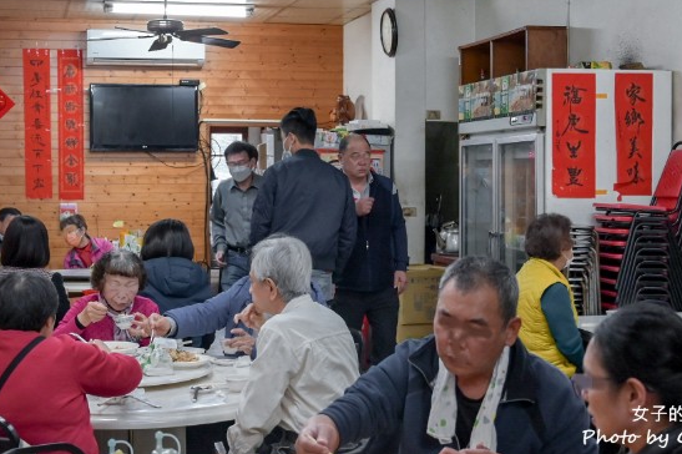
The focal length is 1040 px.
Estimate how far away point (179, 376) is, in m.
4.004
